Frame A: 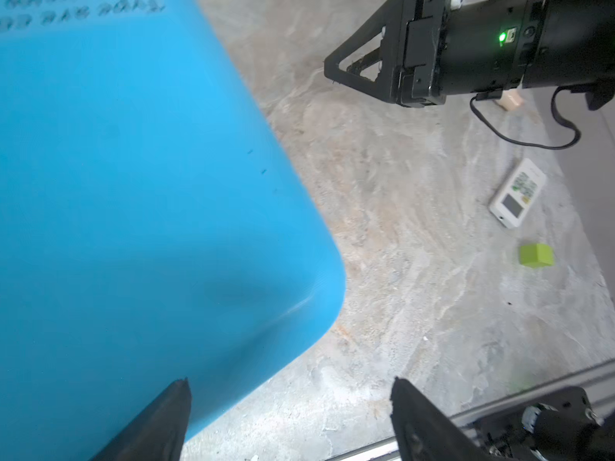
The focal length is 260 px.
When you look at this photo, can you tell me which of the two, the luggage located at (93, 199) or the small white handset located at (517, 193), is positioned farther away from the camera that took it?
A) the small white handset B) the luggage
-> A) the small white handset
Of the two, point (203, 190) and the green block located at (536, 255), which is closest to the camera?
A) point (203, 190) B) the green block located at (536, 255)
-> A) point (203, 190)
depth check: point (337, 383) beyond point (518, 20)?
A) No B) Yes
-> B) Yes
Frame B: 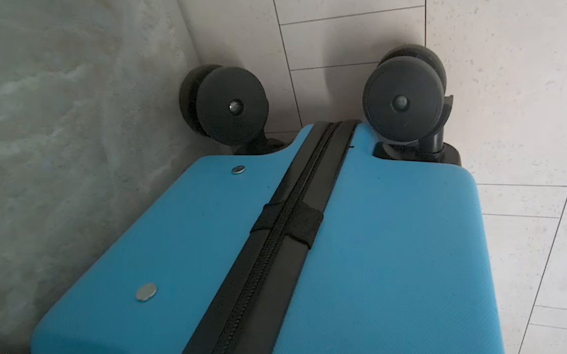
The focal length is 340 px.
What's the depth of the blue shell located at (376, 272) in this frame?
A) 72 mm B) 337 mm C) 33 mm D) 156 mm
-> D) 156 mm
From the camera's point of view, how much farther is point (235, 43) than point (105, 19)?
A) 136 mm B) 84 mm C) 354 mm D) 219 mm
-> B) 84 mm
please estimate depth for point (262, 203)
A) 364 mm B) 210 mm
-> B) 210 mm
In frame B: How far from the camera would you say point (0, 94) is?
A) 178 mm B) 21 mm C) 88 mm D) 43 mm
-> A) 178 mm
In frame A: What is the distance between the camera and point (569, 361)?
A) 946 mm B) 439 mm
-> B) 439 mm
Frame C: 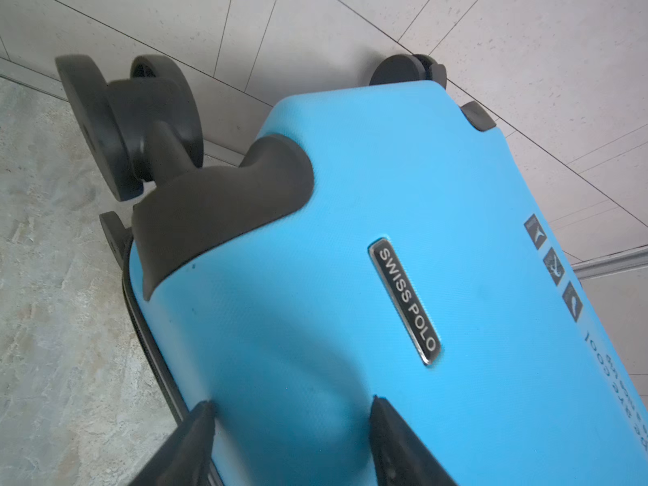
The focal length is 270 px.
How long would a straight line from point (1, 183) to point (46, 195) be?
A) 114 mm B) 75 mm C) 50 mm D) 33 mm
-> D) 33 mm
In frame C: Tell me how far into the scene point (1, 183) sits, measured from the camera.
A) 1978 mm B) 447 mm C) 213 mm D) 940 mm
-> C) 213 mm
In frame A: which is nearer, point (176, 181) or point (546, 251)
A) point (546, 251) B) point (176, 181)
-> B) point (176, 181)
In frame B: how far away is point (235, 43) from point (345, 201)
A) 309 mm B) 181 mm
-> B) 181 mm
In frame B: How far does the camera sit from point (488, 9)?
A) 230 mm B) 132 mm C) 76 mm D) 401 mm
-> A) 230 mm
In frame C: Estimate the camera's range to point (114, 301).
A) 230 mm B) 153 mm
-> A) 230 mm
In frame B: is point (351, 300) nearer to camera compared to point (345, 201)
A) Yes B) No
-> A) Yes
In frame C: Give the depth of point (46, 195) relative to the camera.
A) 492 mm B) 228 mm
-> B) 228 mm
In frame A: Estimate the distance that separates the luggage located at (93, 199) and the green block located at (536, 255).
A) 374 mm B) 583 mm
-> B) 583 mm
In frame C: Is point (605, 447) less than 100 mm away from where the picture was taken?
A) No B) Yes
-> A) No
